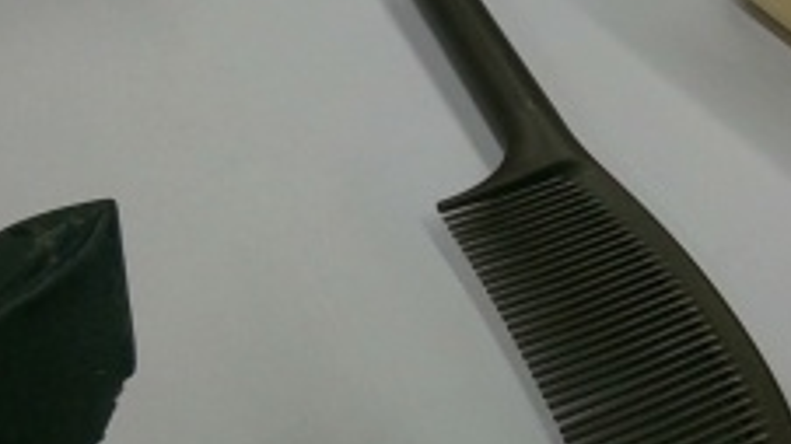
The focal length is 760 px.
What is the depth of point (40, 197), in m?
0.21
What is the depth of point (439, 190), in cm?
21.5
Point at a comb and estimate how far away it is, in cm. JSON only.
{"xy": [649, 368], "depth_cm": 16.9}
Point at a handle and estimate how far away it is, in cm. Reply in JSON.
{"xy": [530, 127], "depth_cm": 21.3}
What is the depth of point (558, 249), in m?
0.19
